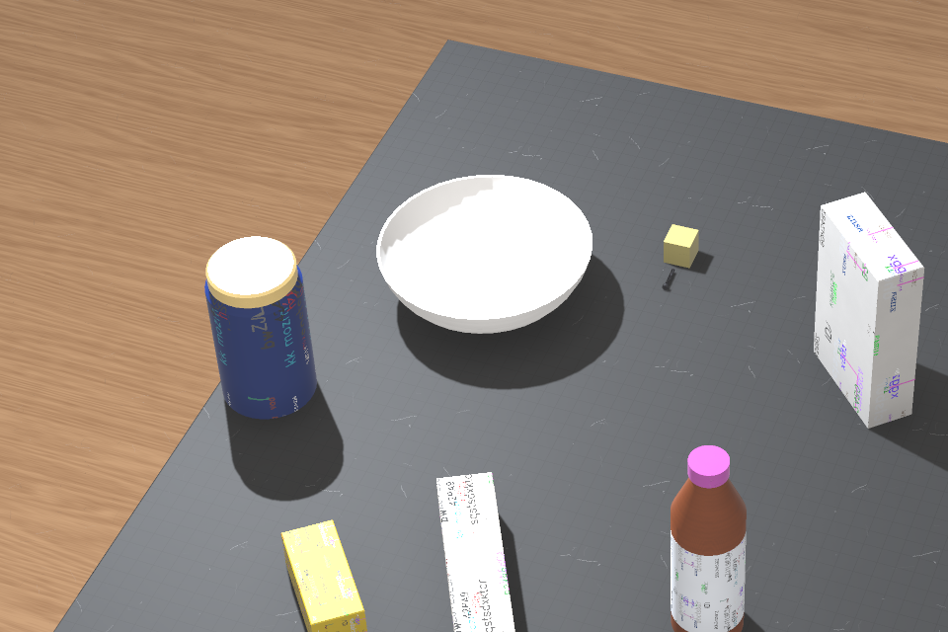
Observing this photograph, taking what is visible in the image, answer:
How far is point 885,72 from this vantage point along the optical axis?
3926 mm

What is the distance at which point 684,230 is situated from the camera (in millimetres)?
2234

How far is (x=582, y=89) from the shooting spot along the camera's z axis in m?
2.42

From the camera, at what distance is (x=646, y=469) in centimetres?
206.3

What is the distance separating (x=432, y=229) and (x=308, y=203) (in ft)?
5.06

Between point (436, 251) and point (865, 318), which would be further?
point (436, 251)

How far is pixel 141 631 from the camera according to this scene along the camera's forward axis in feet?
6.46

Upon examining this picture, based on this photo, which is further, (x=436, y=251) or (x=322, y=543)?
(x=436, y=251)

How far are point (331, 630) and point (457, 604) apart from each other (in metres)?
0.10

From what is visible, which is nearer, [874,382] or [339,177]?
[874,382]

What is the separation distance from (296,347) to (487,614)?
307mm

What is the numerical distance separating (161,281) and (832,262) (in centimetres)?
178.4

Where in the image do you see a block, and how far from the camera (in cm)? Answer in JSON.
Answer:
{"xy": [680, 246], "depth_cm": 222.1}

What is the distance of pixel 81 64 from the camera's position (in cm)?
405.6

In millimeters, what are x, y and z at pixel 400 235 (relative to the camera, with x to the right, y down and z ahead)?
(-64, -70, 2231)

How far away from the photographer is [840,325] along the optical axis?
2072 mm

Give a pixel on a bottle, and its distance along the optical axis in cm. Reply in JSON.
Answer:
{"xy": [708, 547], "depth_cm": 184.7}

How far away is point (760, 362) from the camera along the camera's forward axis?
2.14 m

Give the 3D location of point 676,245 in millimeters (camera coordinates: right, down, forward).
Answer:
(177, -62, 2222)
